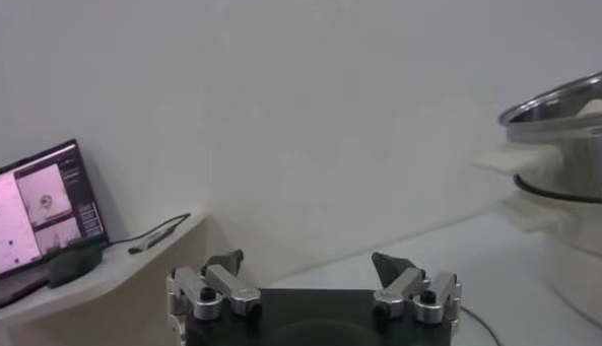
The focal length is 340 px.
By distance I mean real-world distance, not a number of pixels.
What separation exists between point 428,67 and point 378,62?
97 mm

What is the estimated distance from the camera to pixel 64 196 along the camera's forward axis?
76.7cm

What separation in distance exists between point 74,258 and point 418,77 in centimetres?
69.2

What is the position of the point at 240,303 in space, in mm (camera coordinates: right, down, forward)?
(-27, 59, 148)

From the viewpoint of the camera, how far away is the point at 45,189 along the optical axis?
0.772 m

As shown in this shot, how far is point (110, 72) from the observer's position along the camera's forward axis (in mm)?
731

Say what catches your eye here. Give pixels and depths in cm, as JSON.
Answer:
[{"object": "laptop", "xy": [29, 221], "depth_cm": 78.1}]

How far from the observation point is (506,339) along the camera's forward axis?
363 mm

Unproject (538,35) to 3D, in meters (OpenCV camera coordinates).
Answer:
(0.435, -0.253, 0.615)

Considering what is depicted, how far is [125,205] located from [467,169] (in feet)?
2.478

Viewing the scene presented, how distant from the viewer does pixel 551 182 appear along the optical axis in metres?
0.302

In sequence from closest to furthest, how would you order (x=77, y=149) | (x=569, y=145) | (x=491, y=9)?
(x=569, y=145), (x=491, y=9), (x=77, y=149)

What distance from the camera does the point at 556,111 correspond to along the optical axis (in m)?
0.410

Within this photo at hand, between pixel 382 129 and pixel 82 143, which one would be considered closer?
pixel 382 129

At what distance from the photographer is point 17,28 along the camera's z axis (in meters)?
0.746

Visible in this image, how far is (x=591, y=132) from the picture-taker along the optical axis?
0.253 m

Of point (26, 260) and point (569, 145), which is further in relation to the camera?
point (26, 260)

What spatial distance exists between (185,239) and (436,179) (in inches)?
22.21
